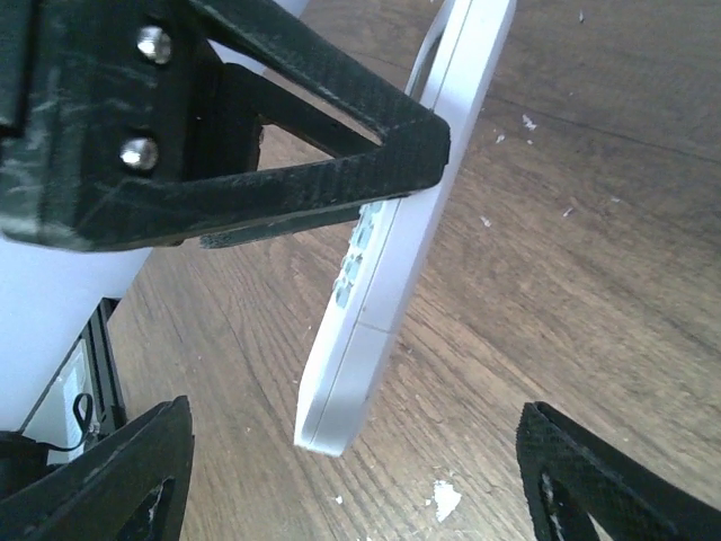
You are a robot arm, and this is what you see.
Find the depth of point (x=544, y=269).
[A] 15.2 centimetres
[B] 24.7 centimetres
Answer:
B
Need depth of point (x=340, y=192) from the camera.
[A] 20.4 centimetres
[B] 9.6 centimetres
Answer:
B
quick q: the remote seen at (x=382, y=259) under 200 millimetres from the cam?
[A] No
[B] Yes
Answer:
B
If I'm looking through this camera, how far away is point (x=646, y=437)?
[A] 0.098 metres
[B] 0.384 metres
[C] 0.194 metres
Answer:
C
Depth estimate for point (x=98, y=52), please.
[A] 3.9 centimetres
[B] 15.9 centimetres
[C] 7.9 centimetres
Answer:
C
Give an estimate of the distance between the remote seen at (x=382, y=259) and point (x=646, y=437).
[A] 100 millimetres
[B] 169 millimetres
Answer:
B
